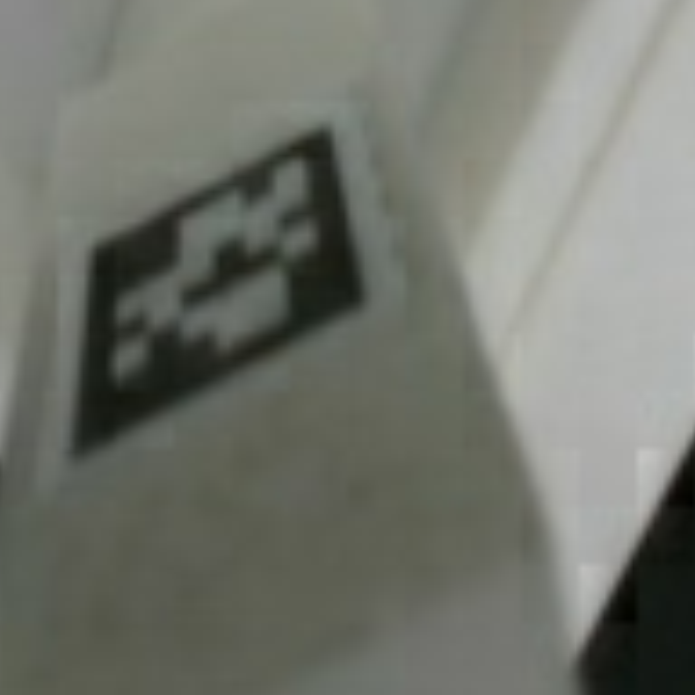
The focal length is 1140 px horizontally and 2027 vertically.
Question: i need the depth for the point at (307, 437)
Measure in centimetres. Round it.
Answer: 7

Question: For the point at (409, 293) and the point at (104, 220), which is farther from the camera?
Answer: point at (104, 220)

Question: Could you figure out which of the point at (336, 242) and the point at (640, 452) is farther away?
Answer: point at (640, 452)

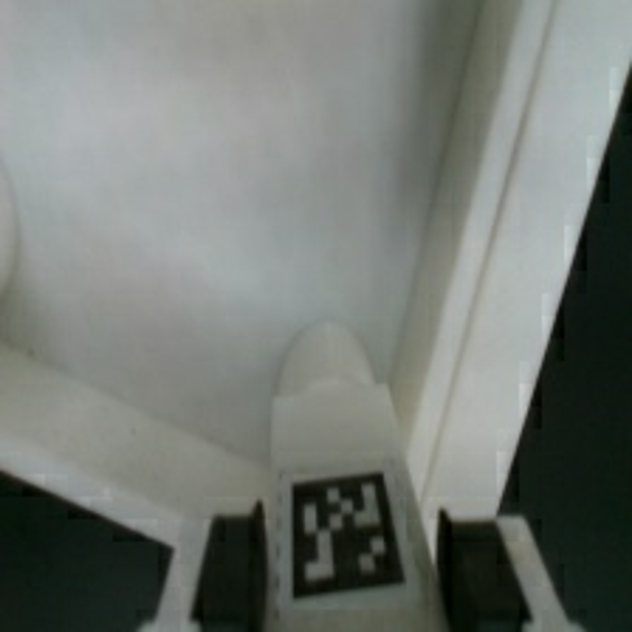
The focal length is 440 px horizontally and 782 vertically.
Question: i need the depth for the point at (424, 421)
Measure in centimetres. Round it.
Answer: 12

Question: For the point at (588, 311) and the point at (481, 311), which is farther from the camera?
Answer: point at (588, 311)

